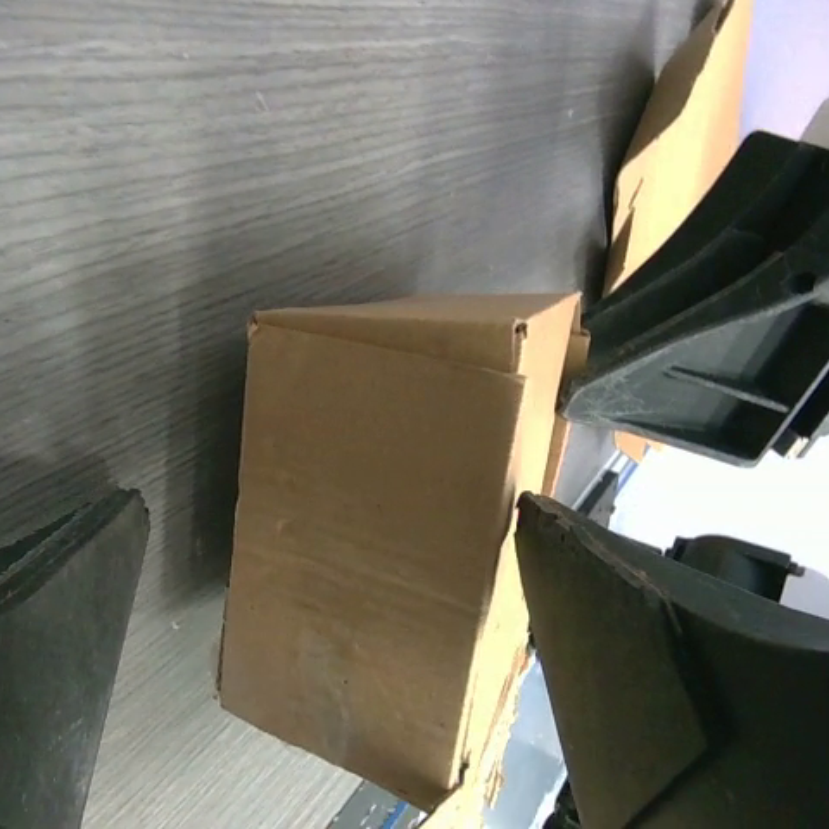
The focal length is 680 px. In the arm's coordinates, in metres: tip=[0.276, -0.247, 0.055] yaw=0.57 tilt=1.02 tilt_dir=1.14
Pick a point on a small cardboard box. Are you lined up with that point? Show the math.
Small cardboard box: pixel (398, 427)
Spot straight below the gripper: (328, 501)
Gap right in the picture ≈ 0.006 m
Gap up in the picture ≈ 0.019 m
Picture right, in the arm's axes = (cos(yaw), sin(yaw)) = (cos(0.57), sin(0.57)) = (0.842, 0.540)
Picture up, in the arm's axes = (-sin(yaw), cos(yaw)) = (-0.540, 0.842)
Move = gap right * picture right + gap up * picture up = 0.006 * (0.842, 0.540) + 0.019 * (-0.540, 0.842) = (-0.005, 0.019) m
Target = tip + move = (0.276, -0.247) + (-0.005, 0.019) = (0.271, -0.228) m
Length of the move = sqrt((-0.005)^2 + 0.019^2) = 0.01965 m
Lined up (within 0.02 m)? 0.01965 < 0.02, so yes
